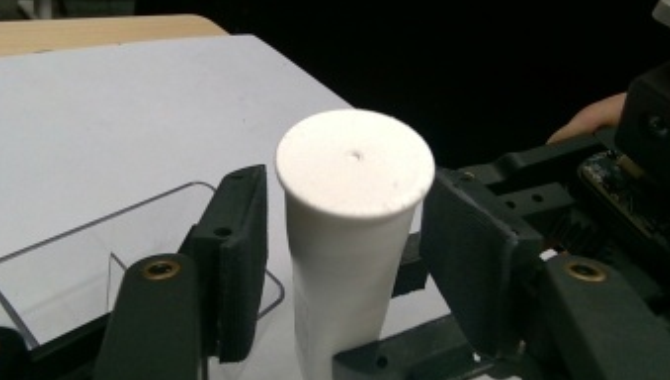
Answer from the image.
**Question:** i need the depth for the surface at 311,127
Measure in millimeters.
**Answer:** That's 92 mm.

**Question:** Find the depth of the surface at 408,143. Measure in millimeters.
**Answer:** I'd estimate 93 mm.

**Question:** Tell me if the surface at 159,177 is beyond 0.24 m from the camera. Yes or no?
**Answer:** yes

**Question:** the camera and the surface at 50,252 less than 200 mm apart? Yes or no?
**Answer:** yes

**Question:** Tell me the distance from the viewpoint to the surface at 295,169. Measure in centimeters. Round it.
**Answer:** Close to 8 cm.

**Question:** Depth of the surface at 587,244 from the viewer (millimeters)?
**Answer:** It's roughly 144 mm from the lens.

